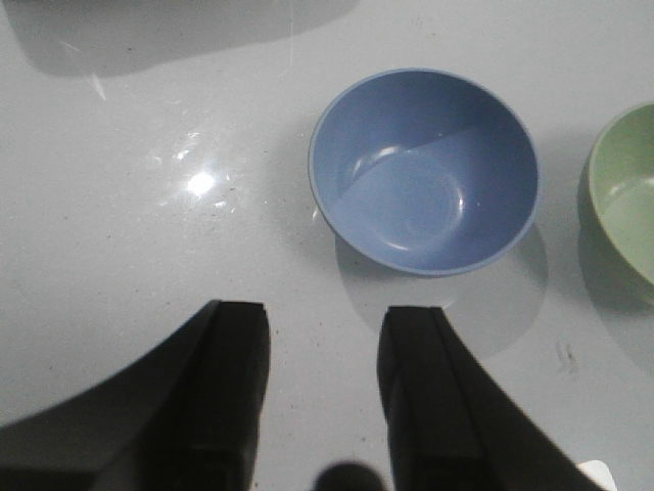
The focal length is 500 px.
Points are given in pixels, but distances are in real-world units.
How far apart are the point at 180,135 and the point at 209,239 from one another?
85 millimetres

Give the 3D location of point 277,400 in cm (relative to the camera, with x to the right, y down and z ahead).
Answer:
(-2.9, 10.4, 29.4)

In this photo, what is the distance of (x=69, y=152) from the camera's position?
35.6cm

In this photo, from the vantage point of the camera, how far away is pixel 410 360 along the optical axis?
95 millimetres

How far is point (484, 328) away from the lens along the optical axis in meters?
0.312

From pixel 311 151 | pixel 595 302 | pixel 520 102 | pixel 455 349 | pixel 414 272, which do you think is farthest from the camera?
pixel 520 102

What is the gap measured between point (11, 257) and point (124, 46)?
17.9cm

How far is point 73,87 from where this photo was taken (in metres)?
0.378

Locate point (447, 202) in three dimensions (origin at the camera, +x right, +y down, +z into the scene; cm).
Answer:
(8.1, -1.4, 34.2)

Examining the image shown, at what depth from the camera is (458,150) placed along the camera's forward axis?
0.341m

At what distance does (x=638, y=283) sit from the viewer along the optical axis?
273 millimetres

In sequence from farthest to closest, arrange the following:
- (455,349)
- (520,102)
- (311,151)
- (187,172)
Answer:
(520,102)
(187,172)
(311,151)
(455,349)

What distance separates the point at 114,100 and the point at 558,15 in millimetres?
356

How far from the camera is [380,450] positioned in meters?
0.284

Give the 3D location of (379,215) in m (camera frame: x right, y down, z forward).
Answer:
(0.035, -0.005, 0.341)

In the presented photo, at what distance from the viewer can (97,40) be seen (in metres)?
0.396

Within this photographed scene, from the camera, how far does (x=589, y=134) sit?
0.367 m

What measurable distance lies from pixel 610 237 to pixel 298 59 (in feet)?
0.824

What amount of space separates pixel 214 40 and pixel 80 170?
14.3 centimetres

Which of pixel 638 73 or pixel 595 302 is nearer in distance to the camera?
pixel 595 302

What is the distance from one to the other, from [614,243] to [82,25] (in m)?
0.409

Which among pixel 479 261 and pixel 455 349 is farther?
pixel 479 261

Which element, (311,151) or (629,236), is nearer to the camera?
(311,151)
